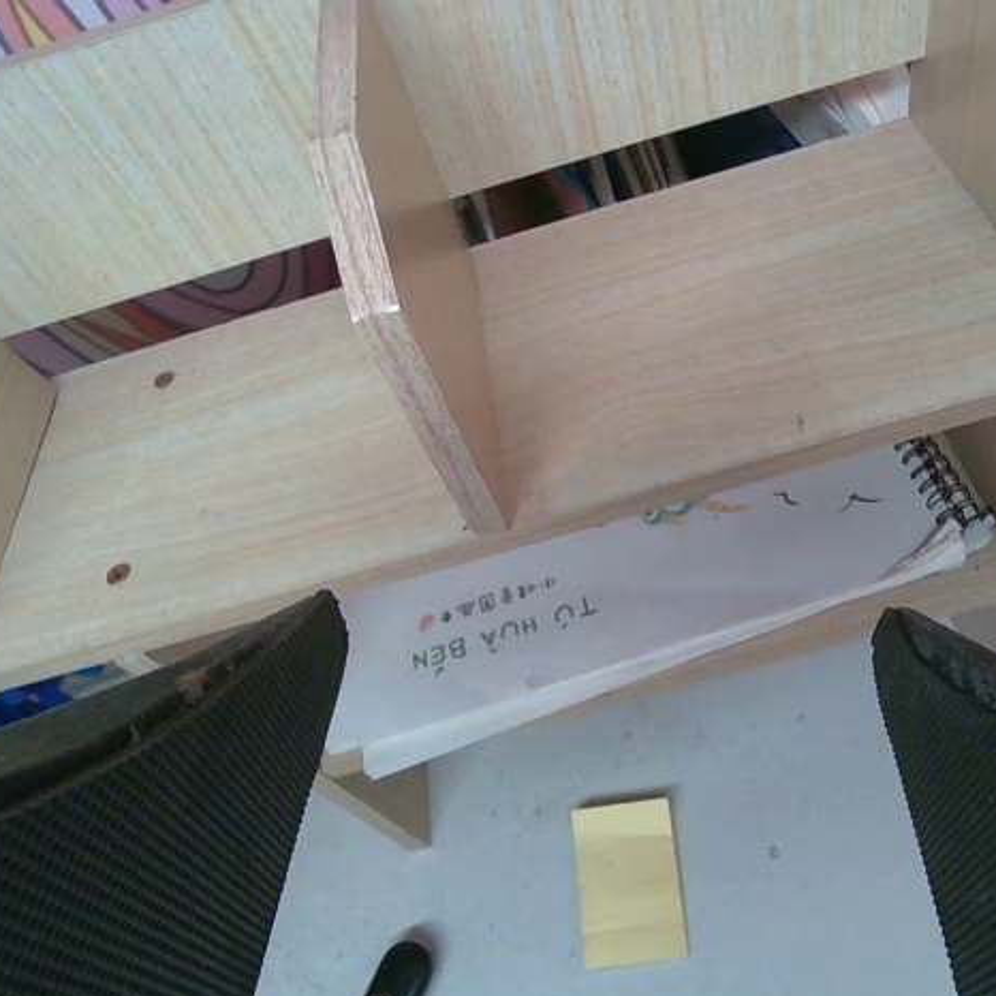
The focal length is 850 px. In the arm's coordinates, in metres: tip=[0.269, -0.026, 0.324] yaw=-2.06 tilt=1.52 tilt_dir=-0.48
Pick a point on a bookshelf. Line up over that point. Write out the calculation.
Bookshelf: at (950, 268)
Going straight down, the gripper lands at: (762, 957)
Offset right in the image ≈ 0.098 m
Offset up in the image ≈ 0.158 m
Image right, in the arm's axes = (cos(yaw), sin(yaw)) = (cos(-2.06), sin(-2.06)) = (-0.470, -0.883)
Image up, in the arm's axes = (-sin(yaw), cos(yaw)) = (0.883, -0.470)
Move = offset right × image right + offset up × image up = 0.098 × (-0.470, -0.883) + 0.158 × (0.883, -0.470) = (0.093, -0.161) m
New position = tip + move = (0.269, -0.026) + (0.093, -0.161) = (0.362, -0.187) m
Distance to move = √(0.093² + (-0.161)²) = 0.186 m
Lined up to begin with (within 0.02 m)? 0.186 ≥ 0.02, so no
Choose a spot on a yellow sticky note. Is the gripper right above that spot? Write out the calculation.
Yellow sticky note: at (627, 856)
Going straight down, the gripper lands at: (762, 957)
Offset right in the image ≈ -0.064 m
Offset up in the image ≈ 0.048 m
Image right, in the arm's axes = (cos(yaw), sin(yaw)) = (cos(-2.06), sin(-2.06)) = (-0.470, -0.883)
Image up, in the arm's axes = (-sin(yaw), cos(yaw)) = (0.883, -0.470)
Move = offset right × image right + offset up × image up = -0.064 × (-0.470, -0.883) + 0.048 × (0.883, -0.470) = (0.072, 0.034) m
New position = tip + move = (0.269, -0.026) + (0.072, 0.034) = (0.341, 0.008) m
Distance to move = √(0.072² + 0.034²) = 0.080 m
Lined up (within 0.02 m)? 0.080 ≥ 0.02, so no
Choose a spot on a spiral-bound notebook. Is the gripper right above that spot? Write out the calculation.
Spiral-bound notebook: at (464, 652)
Going straight down, the gripper lands at: (762, 957)
Offset right in the image ≈ -0.107 m
Offset up in the image ≈ 0.098 m
Image right, in the arm's axes = (cos(yaw), sin(yaw)) = (cos(-2.06), sin(-2.06)) = (-0.470, -0.883)
Image up, in the arm's axes = (-sin(yaw), cos(yaw)) = (0.883, -0.470)
Move = offset right × image right + offset up × image up = -0.107 × (-0.470, -0.883) + 0.098 × (0.883, -0.470) = (0.137, 0.048) m
New position = tip + move = (0.269, -0.026) + (0.137, 0.048) = (0.406, 0.022) m
Distance to move = √(0.137² + 0.048²) = 0.145 m
Lined up (within 0.02 m)? 0.145 ≥ 0.02, so no
